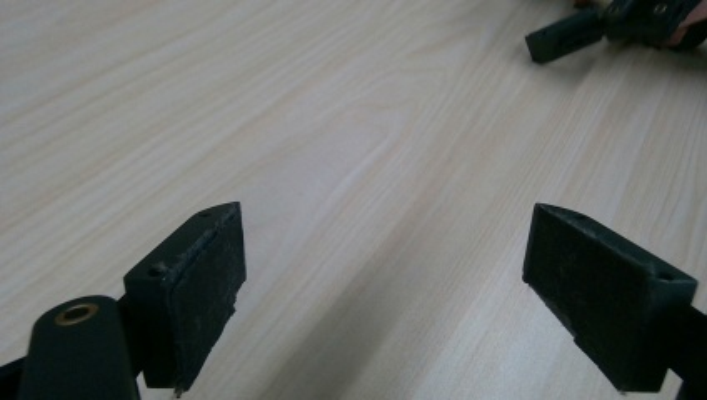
What is the direct line distance between the spot at pixel (516, 329) and the spot at pixel (486, 124)?
[A] 28cm [B] 18cm [C] 8cm [D] 12cm
Answer: D
Estimate how far from the lens the spot at pixel (651, 380) is.
[A] 7cm [B] 4cm
Answer: A
Calculate the distance from the spot at pixel (651, 380) to the spot at pixel (65, 289).
[A] 88cm [B] 8cm [C] 18cm [D] 40cm
Answer: C
What's the camera's distance to the spot at pixel (486, 124)?
[A] 13cm [B] 22cm
Answer: B
